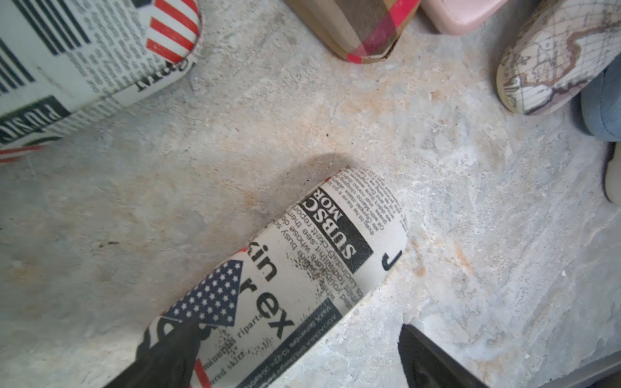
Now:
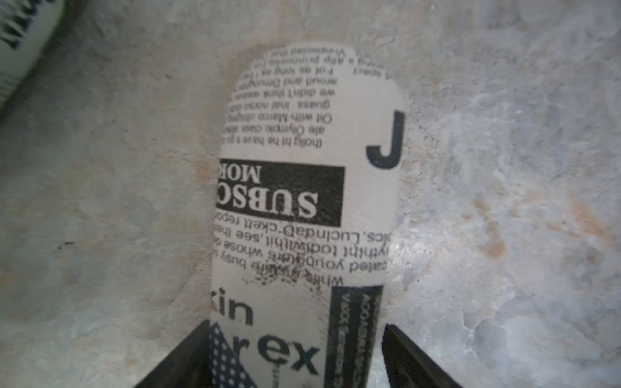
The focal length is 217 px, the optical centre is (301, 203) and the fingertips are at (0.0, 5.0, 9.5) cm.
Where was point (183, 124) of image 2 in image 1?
[241, 163]
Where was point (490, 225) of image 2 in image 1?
[418, 256]
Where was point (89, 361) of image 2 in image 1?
[99, 360]
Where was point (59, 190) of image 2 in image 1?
[117, 195]
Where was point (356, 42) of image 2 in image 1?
[358, 138]
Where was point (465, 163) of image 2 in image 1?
[408, 218]
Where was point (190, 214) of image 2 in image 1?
[232, 229]
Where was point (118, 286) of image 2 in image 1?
[152, 285]
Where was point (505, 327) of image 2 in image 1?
[424, 322]
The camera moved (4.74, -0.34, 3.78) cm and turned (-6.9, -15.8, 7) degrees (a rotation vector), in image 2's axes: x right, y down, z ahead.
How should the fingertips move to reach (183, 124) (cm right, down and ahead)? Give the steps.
Same point in image 1: (241, 163)
Lens distortion: small
Without the rotation = (241, 163) rotated by (6.9, 15.8, -7) degrees = (296, 141)
Parallax in x = 296 − 183 = 113 px
Pixels from centre = 296 − 301 = -5 px
Depth = (focal length × move right − pixels from centre × move ahead) ÷ parallax = (217 × 4.74 − (-5) × 3.78) ÷ 113 = (1028.58 − (-18.9)) ÷ 113 = 1047.48 ÷ 113 = 9.3 cm
Right of the camera ≈ -5.1 cm
Down from the camera ≈ -3.2 cm
Offset = (right, down, depth) − fingertips = (-5.1, -3.2, 9.3) − (0.0, 5.0, 9.5) = (-5.1, -8.2, -0.2) cm
Between the fingers? no
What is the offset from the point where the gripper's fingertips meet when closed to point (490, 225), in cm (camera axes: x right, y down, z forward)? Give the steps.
Same point in image 1: (418, 256)
Lens distortion: small
Without the rotation = (418, 256) rotated by (6.9, 15.8, -7) degrees = (513, 216)
Parallax in x = 513 − 490 = 23 px
Pixels from centre = 513 − 301 = 212 px
Depth = (focal length × move right − pixels from centre × move ahead) ÷ parallax = (217 × 4.74 − 212 × 3.78) ÷ 23 = (1028.58 − 801.36) ÷ 23 = 227.22 ÷ 23 = 9.9 cm
Right of the camera = (x − centre x) × depth ÷ focal length = (490 − 301) × 9.9 ÷ 217 = 8.6 cm
Down from the camera = (y − centre y) × depth ÷ focal length = (225 − 203) × 9.9 ÷ 217 = 1.0 cm
Offset = (right, down, depth) − fingertips = (8.6, 1.0, 9.9) − (0.0, 5.0, 9.5) = (8.6, -4.0, 0.4) cm
Between the fingers? no
